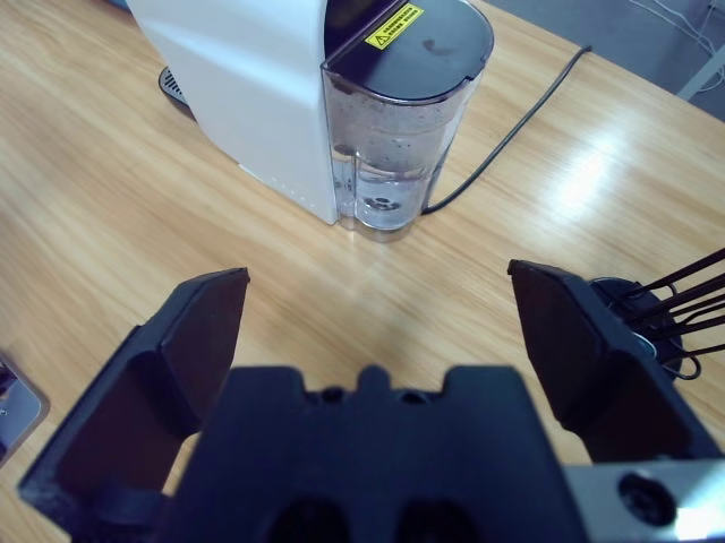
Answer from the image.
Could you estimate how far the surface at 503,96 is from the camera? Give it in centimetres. 40.9cm
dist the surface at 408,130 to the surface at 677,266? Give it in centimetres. 33.1cm
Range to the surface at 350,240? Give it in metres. 0.333m
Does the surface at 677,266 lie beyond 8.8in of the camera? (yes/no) yes
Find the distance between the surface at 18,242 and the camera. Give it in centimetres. 31.8cm
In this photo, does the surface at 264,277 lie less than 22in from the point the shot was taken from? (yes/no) yes
